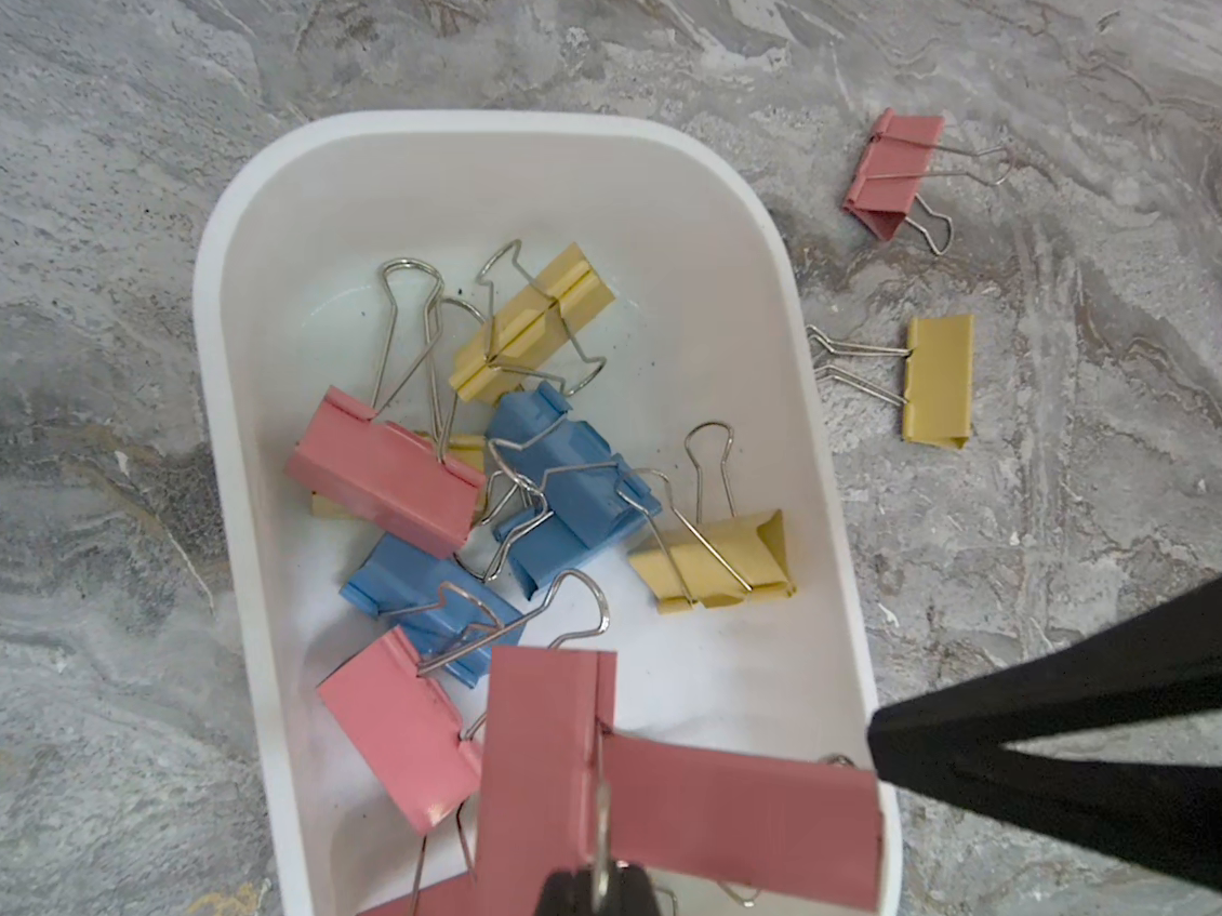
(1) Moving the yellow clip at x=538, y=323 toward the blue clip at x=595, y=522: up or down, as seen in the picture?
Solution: Down
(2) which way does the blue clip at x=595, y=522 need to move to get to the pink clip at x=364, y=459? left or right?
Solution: Left
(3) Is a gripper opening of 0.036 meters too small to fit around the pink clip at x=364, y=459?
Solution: No
